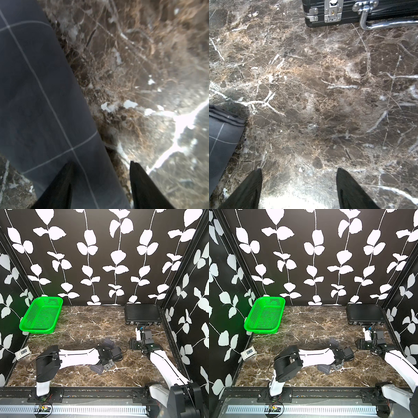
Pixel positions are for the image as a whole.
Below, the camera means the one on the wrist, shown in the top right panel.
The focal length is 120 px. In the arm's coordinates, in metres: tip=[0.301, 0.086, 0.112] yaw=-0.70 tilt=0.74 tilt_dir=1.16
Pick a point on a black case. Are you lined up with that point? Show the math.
Black case: pixel (403, 7)
Where the gripper would land, going straight down: (314, 155)
Gap right in the image: about 0.146 m
Gap up in the image: about 0.208 m
Image right, in the arm's axes = (cos(yaw), sin(yaw)) = (cos(-0.70), sin(-0.70)) = (0.765, -0.644)
Image up, in the arm's axes = (-sin(yaw), cos(yaw)) = (0.644, 0.765)
Move = gap right * image right + gap up * image up = 0.146 * (0.765, -0.644) + 0.208 * (0.644, 0.765) = (0.246, 0.065) m
Goal = tip + move = (0.301, 0.086) + (0.246, 0.065) = (0.547, 0.151) m
Length of the move = sqrt(0.246^2 + 0.065^2) = 0.254 m
Lined up (within 0.02 m)? 0.254 >= 0.02, so no
